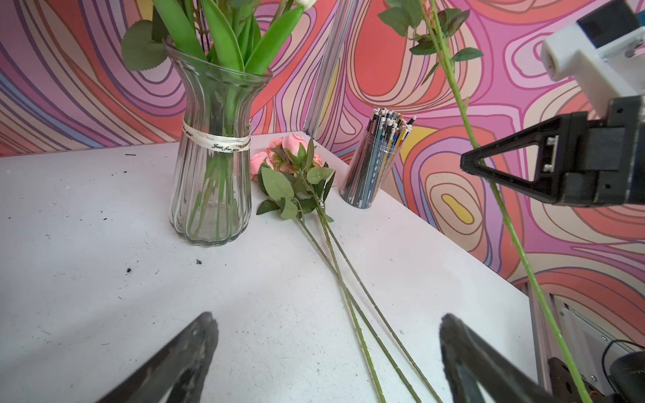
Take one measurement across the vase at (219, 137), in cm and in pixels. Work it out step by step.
True size ≈ 20.3 cm
Endpoints: (218, 65), (222, 244)
Size in pixels = √((222 - 218)² + (244 - 65)²) = 179 px
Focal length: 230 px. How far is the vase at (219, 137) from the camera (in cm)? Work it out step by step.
Distance from the camera = focal length × true size / size in pixels = 230 × 20.3 / 179 = 26.1 cm
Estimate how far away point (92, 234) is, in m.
0.268
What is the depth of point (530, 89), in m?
0.448
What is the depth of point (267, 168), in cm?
42.4
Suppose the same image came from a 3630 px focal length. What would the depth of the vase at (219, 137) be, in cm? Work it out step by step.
Distance from the camera = focal length × true size / size in pixels = 3630 × 20.3 / 179 = 411.7 cm
